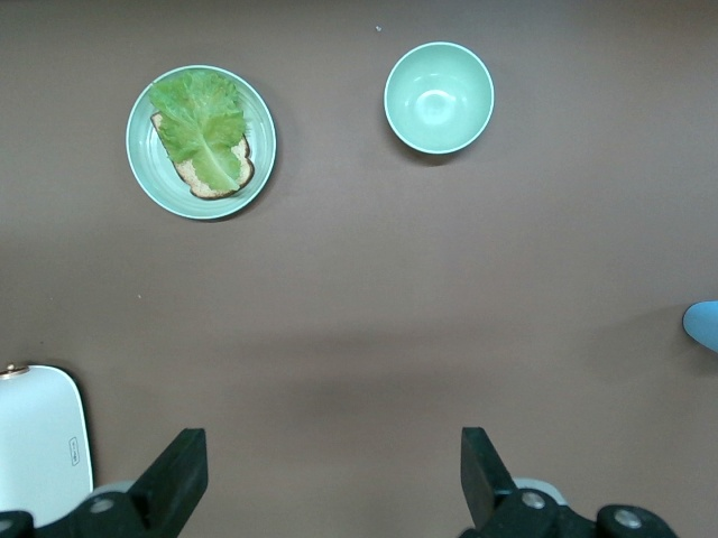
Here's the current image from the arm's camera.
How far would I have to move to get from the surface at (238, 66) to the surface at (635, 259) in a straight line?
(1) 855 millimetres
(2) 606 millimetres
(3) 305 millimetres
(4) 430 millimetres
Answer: 2
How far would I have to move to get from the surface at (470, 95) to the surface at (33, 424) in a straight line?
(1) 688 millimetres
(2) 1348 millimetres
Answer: 1
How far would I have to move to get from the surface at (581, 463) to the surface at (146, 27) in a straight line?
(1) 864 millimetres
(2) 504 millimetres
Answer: 1
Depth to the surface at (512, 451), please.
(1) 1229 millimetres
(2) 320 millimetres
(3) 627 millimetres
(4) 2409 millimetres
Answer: 3
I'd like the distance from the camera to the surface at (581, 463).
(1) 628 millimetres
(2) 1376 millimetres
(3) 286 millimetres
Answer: 1
